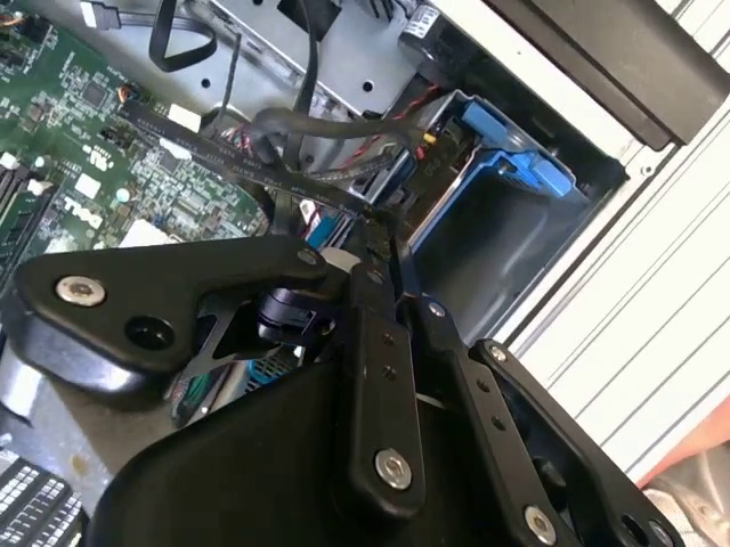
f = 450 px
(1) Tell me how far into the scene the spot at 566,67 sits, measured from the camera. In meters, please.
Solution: 0.147 m
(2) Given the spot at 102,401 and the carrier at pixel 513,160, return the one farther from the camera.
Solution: the carrier at pixel 513,160
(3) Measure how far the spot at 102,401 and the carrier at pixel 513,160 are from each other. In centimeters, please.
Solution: 17.6 cm
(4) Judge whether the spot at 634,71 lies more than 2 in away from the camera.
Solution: yes
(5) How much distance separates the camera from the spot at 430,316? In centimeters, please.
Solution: 12.0 cm
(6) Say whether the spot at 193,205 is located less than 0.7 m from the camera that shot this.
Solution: yes
